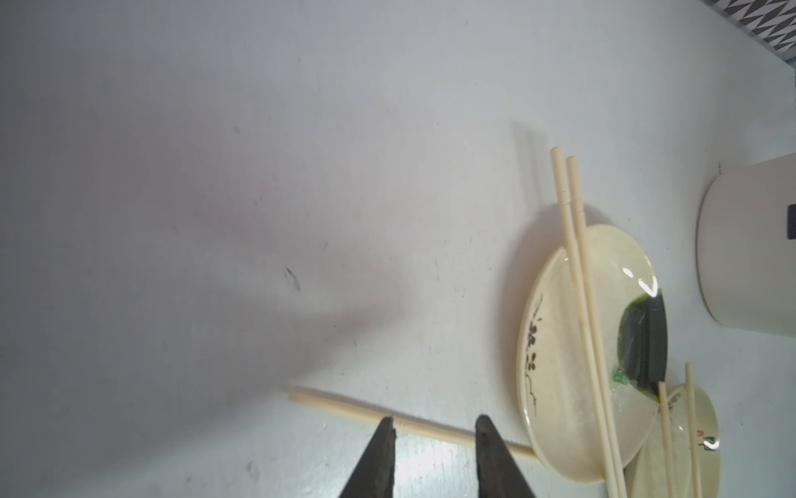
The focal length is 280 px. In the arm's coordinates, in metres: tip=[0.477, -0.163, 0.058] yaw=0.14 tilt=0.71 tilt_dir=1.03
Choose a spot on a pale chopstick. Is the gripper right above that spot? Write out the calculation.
Pale chopstick: pixel (333, 403)
Going straight down, the gripper lands at: (382, 387)
Error right in the image: about -0.023 m
Error up in the image: about -0.003 m
Image right, in the arm's axes = (cos(yaw), sin(yaw)) = (cos(0.14), sin(0.14)) = (0.990, 0.140)
Image up, in the arm's axes = (-sin(yaw), cos(yaw)) = (-0.140, 0.990)
Move = error right * image right + error up * image up = -0.023 * (0.990, 0.140) + (-0.003) * (-0.140, 0.990) = (-0.022, -0.006) m
New position = tip + move = (0.477, -0.163) + (-0.022, -0.006) = (0.455, -0.169) m
Distance to move = sqrt((-0.022)^2 + (-0.006)^2) = 0.023 m
Lined up (within 0.02 m)? 0.023 >= 0.02, so no
